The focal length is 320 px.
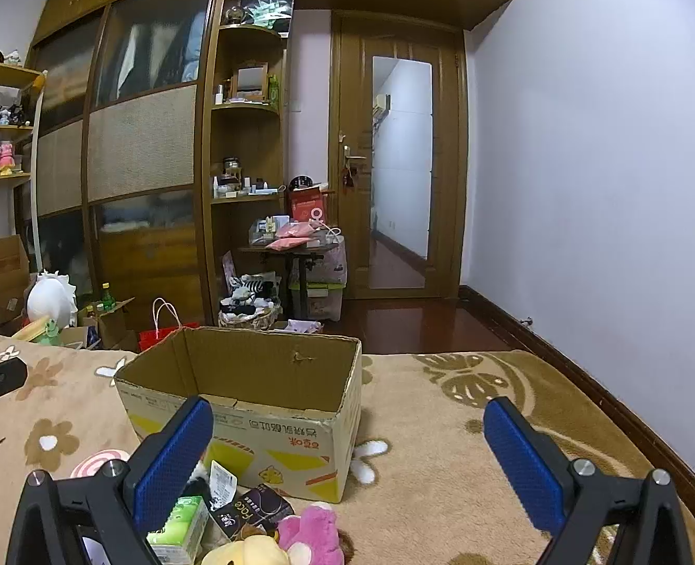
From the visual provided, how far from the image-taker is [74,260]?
136.3 centimetres

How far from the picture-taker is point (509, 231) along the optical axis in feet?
5.363

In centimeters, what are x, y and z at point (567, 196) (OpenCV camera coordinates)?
(94.9, -39.3, 113.2)

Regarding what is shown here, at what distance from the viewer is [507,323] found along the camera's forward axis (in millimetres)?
1642

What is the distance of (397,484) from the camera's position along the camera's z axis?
268 millimetres

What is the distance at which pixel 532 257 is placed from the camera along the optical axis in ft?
4.670

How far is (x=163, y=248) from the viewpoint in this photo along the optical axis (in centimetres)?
139.5

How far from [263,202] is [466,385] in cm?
136.5

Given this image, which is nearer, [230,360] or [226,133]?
[230,360]

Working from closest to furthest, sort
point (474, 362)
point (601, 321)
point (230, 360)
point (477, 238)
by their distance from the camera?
point (230, 360) < point (474, 362) < point (601, 321) < point (477, 238)

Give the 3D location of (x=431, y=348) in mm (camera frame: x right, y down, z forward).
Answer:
(419, 324, 1535)

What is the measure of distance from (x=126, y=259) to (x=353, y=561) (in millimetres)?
1692

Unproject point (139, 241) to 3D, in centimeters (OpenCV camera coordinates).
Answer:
(-104.6, -22.4, 137.6)

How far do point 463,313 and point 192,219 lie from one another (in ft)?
5.500

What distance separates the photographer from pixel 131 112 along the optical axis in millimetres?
1119

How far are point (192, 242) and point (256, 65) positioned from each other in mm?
959

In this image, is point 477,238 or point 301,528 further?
point 477,238

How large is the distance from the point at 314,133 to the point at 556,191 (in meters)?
1.380

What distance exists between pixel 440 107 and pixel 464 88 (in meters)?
0.252

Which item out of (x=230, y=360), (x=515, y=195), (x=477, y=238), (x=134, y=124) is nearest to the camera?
(x=230, y=360)

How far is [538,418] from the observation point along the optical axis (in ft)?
1.166

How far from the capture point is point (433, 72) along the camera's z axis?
1777 mm

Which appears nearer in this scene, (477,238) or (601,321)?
(601,321)
